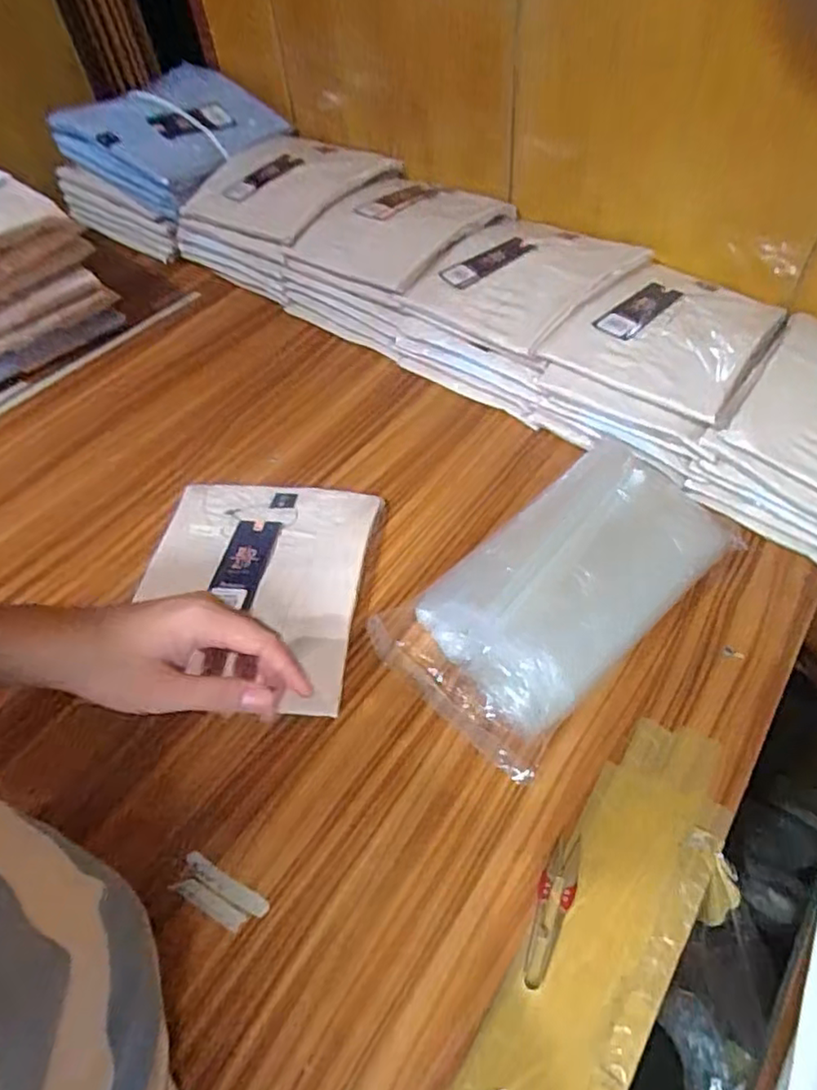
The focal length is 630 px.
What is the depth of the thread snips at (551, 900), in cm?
47.6
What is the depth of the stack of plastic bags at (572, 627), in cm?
59.7
